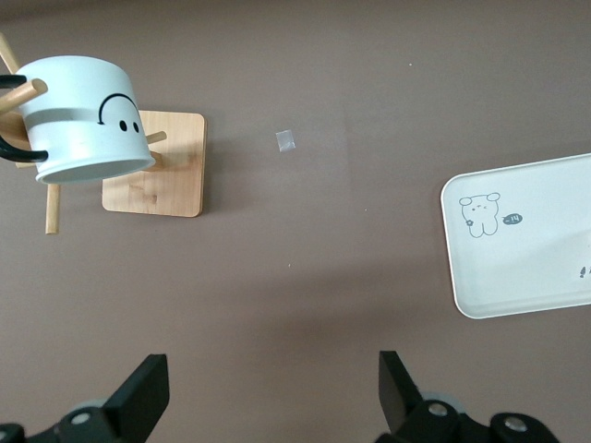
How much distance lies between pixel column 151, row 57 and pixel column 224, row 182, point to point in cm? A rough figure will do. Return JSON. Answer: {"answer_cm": 23}
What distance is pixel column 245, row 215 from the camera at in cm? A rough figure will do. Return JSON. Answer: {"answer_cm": 56}
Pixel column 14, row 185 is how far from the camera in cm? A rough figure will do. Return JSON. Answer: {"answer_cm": 59}
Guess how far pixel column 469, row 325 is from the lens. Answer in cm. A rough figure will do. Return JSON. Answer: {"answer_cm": 55}
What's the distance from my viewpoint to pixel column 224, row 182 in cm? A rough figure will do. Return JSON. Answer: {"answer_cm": 56}
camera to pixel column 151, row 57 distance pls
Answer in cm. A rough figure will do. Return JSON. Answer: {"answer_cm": 56}
